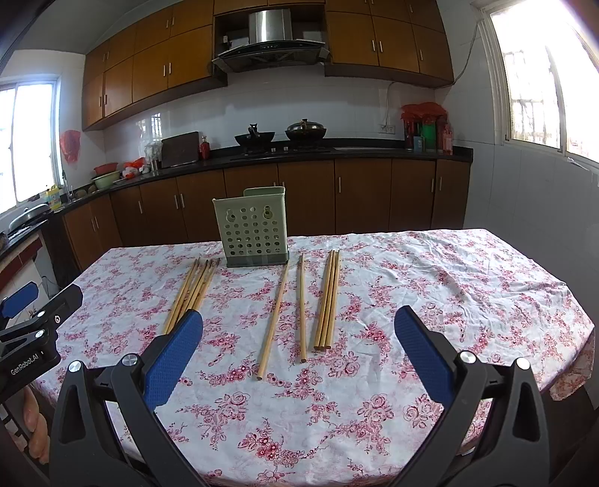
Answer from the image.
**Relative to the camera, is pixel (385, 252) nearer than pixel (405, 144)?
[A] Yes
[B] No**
A

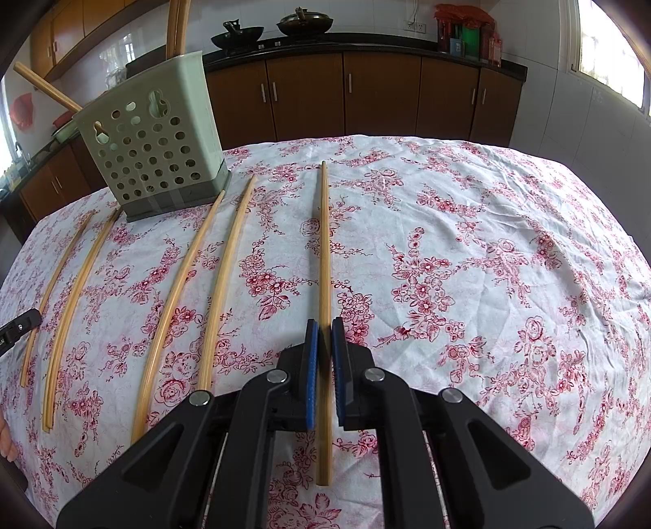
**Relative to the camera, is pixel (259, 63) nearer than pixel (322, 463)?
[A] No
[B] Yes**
A

